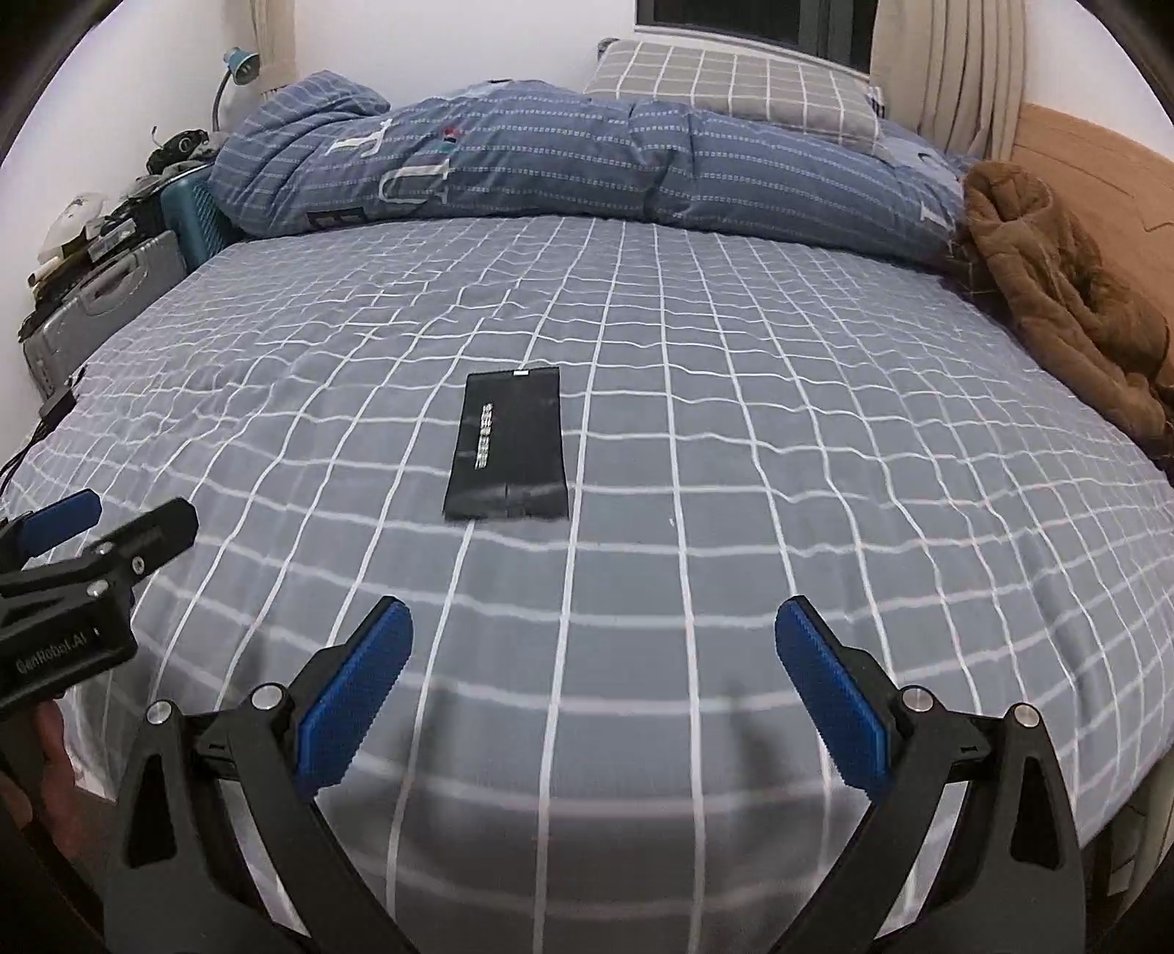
object width the black pouch ... 58 millimetres
depth reading for the blue quilt at (323,157) ... 605 millimetres
